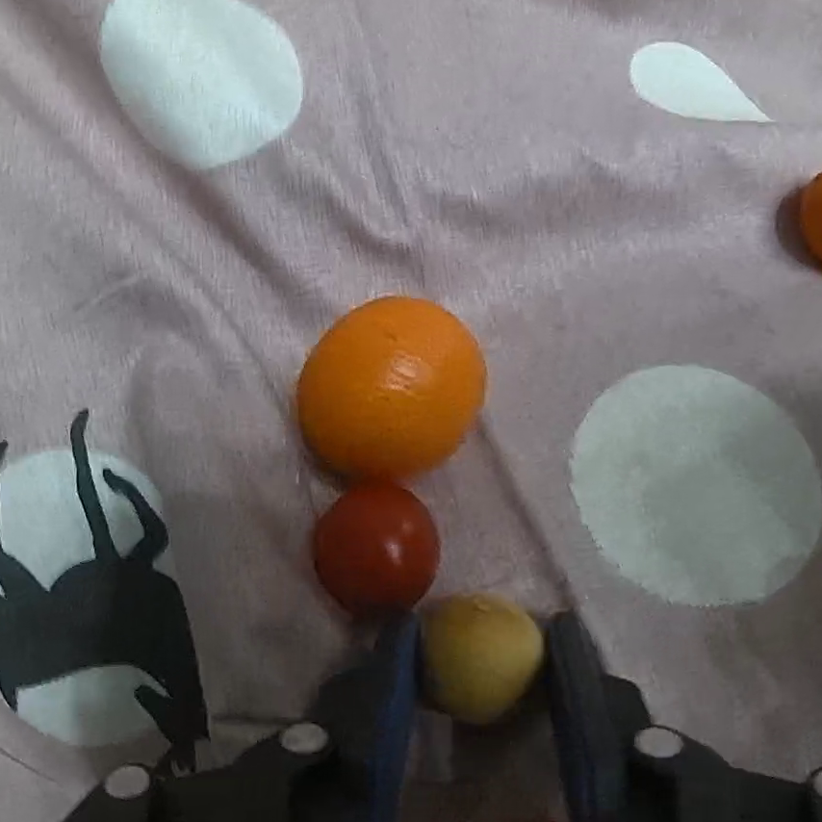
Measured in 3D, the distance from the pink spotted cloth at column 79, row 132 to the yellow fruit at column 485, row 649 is 16.4 cm.
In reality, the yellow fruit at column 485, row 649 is 2.2 cm wide.
